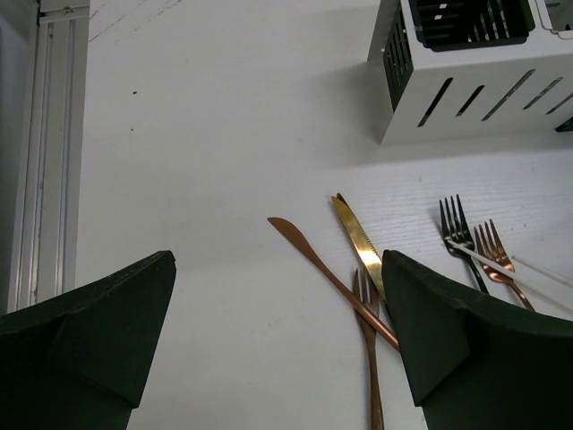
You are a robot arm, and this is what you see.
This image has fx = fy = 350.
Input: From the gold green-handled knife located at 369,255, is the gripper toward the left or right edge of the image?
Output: left
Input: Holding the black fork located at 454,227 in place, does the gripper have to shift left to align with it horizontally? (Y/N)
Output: N
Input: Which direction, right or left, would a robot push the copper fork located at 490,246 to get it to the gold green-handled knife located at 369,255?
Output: left
